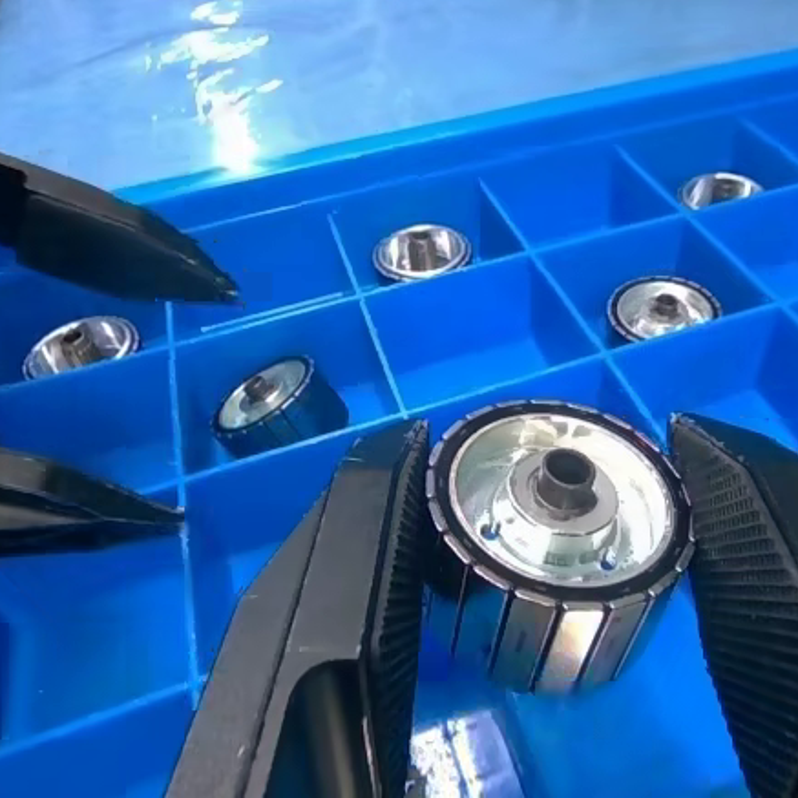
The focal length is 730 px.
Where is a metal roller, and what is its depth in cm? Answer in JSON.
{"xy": [556, 504], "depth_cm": 8.5}
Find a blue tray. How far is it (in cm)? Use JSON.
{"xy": [64, 665], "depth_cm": 16.8}
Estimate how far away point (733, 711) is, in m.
0.078
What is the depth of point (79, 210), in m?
0.162
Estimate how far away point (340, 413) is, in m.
0.200
